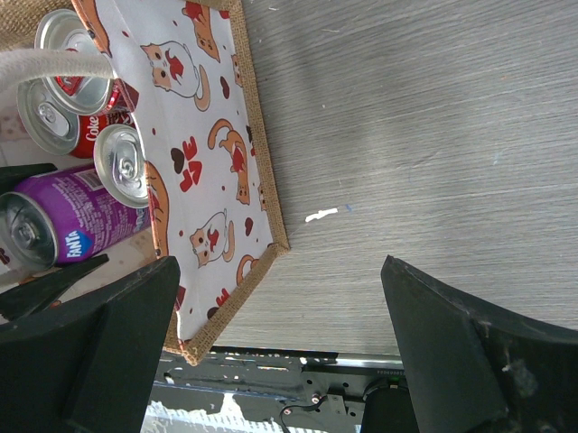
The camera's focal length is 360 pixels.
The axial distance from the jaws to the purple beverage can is 0.06 metres.
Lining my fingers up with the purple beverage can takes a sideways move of 0.14 metres left.
